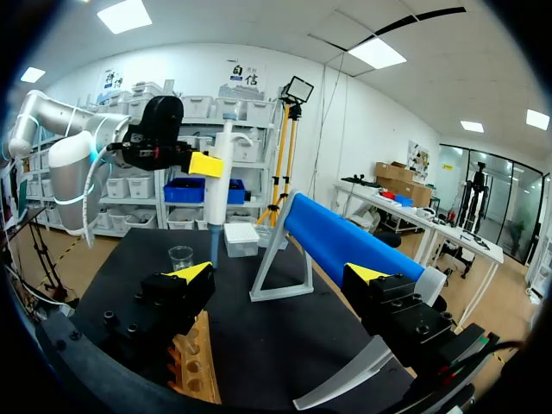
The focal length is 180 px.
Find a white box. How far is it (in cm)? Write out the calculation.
Location: (240, 235)
Endpoints: (225, 240), (258, 240)
Span in pixels = 258 − 225 = 33 px
Actual span ≈ 10.5 cm
Distance = focal length × actual span ÷ span in pixels = 180 × 10.5 ÷ 33 = 57.3 cm
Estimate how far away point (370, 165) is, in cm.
298.4
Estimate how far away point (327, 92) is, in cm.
236.5
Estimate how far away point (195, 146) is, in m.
1.56
